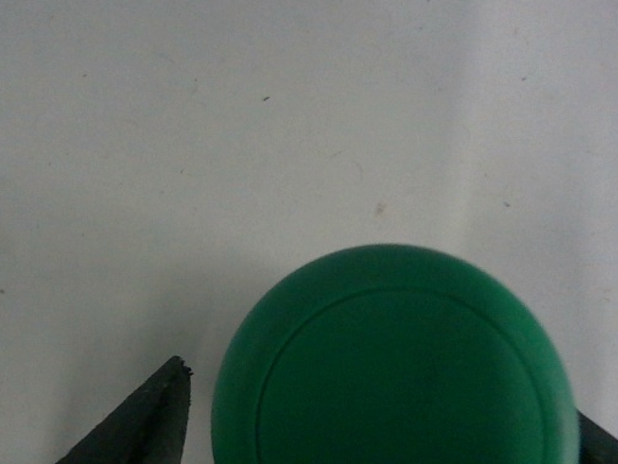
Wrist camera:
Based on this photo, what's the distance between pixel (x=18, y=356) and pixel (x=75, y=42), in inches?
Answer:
3.4
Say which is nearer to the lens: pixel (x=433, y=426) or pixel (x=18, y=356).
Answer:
pixel (x=433, y=426)
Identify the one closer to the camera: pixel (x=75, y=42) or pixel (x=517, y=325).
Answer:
pixel (x=517, y=325)
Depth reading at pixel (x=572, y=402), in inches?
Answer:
2.7
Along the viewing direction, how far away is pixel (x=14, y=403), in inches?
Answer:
4.6
